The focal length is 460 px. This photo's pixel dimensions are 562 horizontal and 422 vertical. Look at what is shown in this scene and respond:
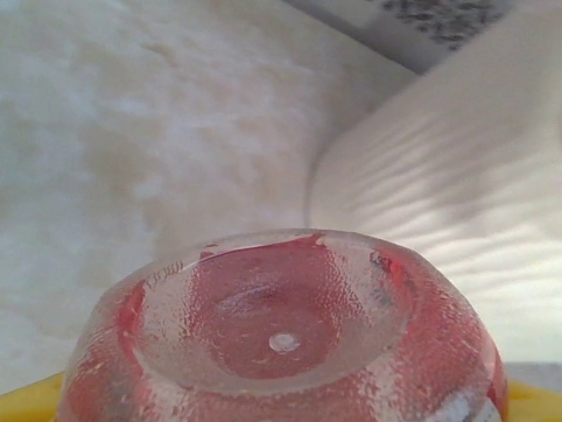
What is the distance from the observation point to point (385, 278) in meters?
0.088

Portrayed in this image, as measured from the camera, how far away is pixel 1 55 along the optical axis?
26.8 cm

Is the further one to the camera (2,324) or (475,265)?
(475,265)

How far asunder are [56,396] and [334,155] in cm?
31.9

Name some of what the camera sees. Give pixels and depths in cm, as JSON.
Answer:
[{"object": "bin wall", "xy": [475, 233], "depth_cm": 24.8}]

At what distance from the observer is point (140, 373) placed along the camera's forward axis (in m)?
0.066

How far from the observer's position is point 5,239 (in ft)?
0.785

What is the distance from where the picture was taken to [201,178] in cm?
32.3

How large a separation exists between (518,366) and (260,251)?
1.667 feet

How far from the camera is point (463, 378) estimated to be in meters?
0.066

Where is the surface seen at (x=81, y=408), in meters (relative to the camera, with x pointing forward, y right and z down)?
(0.065, -0.029, 0.028)

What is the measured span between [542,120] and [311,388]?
20.5 cm

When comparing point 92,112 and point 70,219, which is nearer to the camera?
point 70,219

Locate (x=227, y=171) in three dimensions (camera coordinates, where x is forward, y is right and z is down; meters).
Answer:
(0.339, -0.039, -0.028)

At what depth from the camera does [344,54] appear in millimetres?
475

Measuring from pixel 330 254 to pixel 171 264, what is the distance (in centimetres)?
3.2

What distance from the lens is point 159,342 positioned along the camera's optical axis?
7.4 centimetres
